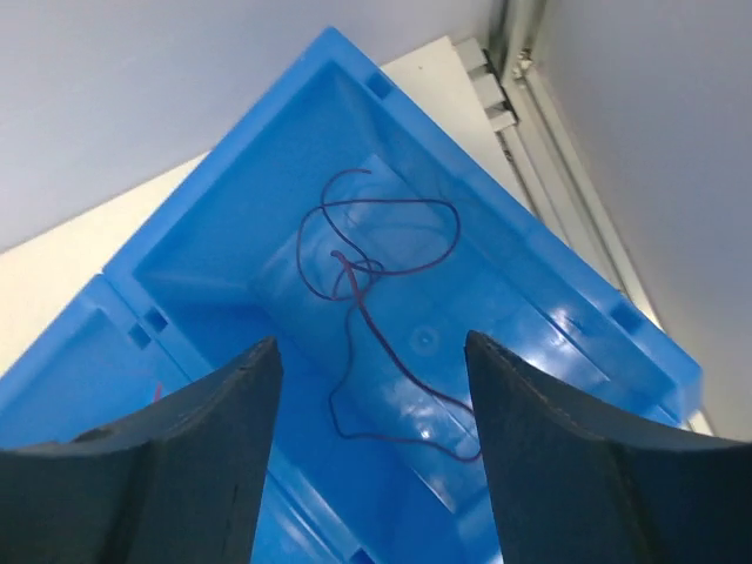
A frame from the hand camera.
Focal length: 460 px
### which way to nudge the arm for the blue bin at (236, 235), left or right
left

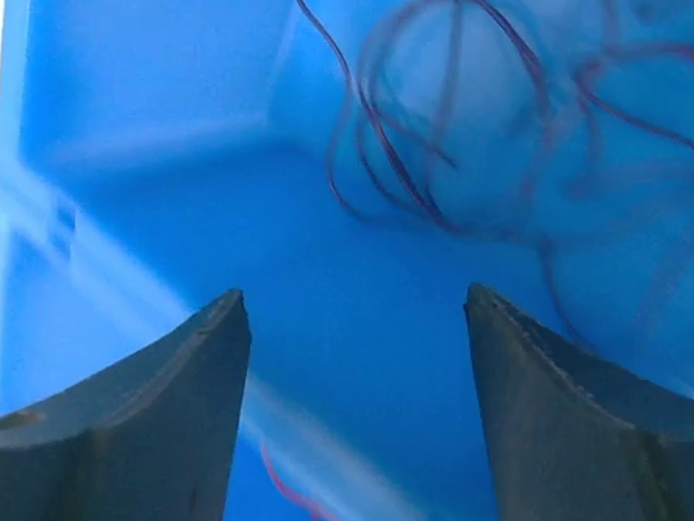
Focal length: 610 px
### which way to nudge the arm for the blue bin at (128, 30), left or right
left

